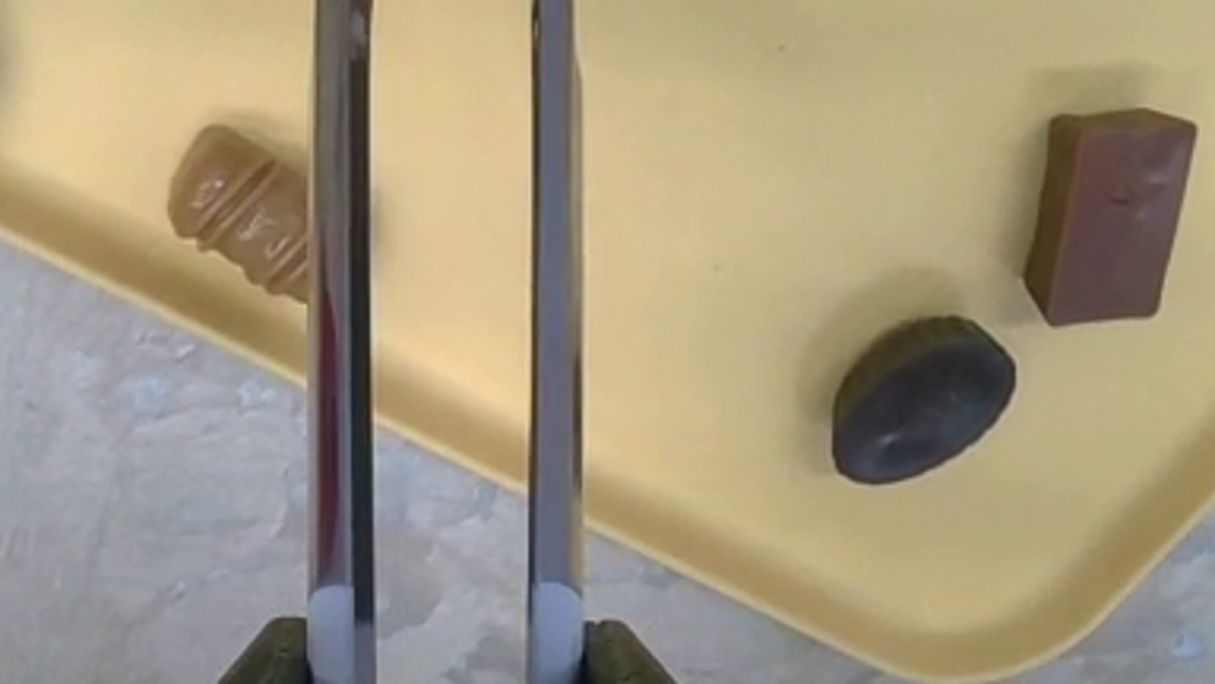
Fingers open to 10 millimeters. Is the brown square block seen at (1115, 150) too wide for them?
yes
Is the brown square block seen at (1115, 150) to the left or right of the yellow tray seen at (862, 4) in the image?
right
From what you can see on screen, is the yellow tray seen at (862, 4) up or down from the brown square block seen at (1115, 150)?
up
